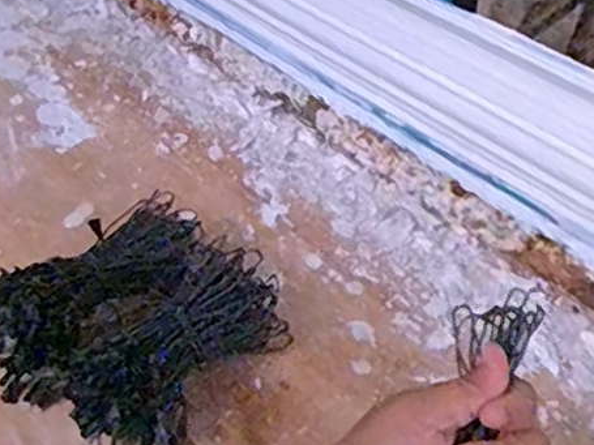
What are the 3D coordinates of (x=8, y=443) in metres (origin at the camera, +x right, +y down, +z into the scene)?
(-0.170, 0.130, 0.447)

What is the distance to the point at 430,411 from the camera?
359 mm

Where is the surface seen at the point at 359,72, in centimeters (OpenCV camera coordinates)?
(5.2, -12.7, 65.3)

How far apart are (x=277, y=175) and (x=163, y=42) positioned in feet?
0.669

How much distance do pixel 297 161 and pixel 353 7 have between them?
0.580 feet

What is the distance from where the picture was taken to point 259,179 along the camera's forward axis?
625 mm

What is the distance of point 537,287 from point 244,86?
30.0 cm

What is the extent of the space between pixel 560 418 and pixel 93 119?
42.3cm

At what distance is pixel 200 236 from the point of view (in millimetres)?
513

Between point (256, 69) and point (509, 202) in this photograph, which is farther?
point (256, 69)

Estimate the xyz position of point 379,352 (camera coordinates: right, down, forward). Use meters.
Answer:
(0.053, 0.086, 0.524)

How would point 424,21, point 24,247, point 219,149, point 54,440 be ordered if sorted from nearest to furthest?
point 54,440
point 24,247
point 219,149
point 424,21

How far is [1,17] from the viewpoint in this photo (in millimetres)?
739

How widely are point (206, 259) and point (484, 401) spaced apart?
0.684ft

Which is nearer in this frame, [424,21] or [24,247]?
[24,247]

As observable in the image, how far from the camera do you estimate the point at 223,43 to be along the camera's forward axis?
696 millimetres

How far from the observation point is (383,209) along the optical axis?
611 mm

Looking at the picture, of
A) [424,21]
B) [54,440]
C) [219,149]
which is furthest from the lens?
[424,21]

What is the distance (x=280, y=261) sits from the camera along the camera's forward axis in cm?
56.6

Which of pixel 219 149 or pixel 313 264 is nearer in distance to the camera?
pixel 313 264

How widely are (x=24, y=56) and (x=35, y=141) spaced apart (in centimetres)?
12.6

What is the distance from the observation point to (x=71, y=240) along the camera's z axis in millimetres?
559

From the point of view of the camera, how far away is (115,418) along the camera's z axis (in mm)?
450
